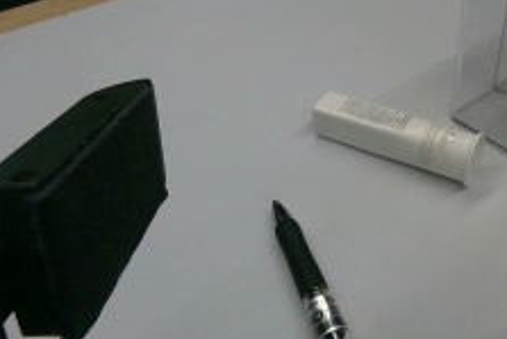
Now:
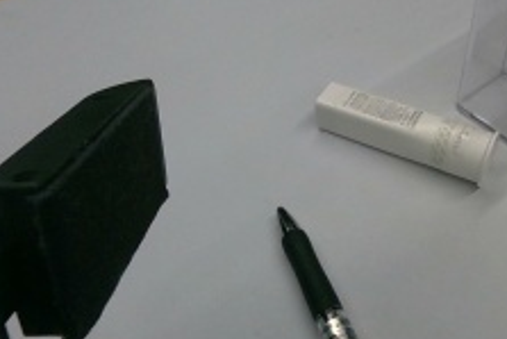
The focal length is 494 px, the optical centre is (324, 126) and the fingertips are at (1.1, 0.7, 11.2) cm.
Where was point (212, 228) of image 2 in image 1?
[210, 220]
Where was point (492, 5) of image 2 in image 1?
[478, 20]
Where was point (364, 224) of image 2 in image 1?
[355, 217]
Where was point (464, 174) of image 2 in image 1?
[451, 173]
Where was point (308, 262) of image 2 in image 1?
[297, 247]
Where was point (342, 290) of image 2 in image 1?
[328, 273]
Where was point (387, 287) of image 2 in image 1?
[374, 273]
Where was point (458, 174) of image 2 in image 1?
[444, 173]
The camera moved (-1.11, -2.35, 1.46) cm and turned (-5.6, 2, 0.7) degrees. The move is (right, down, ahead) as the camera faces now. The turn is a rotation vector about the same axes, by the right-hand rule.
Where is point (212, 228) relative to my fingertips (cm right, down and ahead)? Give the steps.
In image 1: (210, 220)
Lens distortion: small
Without the rotation = (210, 220) rotated by (5.6, -2, -0.7) degrees = (194, 173)
Shift in y = 173 − 228 = -55 px
Pixels from centre = 173 − 126 = 47 px
Depth = (focal length × move down − pixels from centre × move ahead) / shift = (494 × (-2.35) − 47 × 1.46) / (-55) = (-1160.9 − 68.62) / (-55) = -1229.52 / (-55) = 22.4 cm
Right of the camera = (x − centre x) × depth / focal length = (212 − 324) × 22.4 / 494 = -5.1 cm
Down from the camera = (y − centre y) × depth / focal length = (228 − 126) × 22.4 / 494 = 4.6 cm
From the fingertips = (right, down, depth) − fingertips = (-5.1, 4.6, 22.4) − (1.1, 0.7, 11.2) = (-6.2, 3.9, 11.2) cm
Between the fingers? no
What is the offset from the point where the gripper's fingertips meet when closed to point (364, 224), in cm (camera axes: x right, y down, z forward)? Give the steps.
In image 1: (355, 217)
Lens distortion: small
Without the rotation = (355, 217) rotated by (5.6, -2, -0.7) degrees = (338, 167)
Shift in y = 167 − 224 = -57 px
Pixels from centre = 167 − 126 = 41 px
Depth = (focal length × move down − pixels from centre × move ahead) / shift = (494 × (-2.35) − 41 × 1.46) / (-57) = (-1160.9 − 59.86) / (-57) = -1220.76 / (-57) = 21.4 cm
Right of the camera = (x − centre x) × depth / focal length = (364 − 324) × 21.4 / 494 = 1.7 cm
Down from the camera = (y − centre y) × depth / focal length = (224 − 126) × 21.4 / 494 = 4.2 cm
From the fingertips = (right, down, depth) − fingertips = (1.7, 4.2, 21.4) − (1.1, 0.7, 11.2) = (0.6, 3.5, 10.2) cm
Between the fingers? no
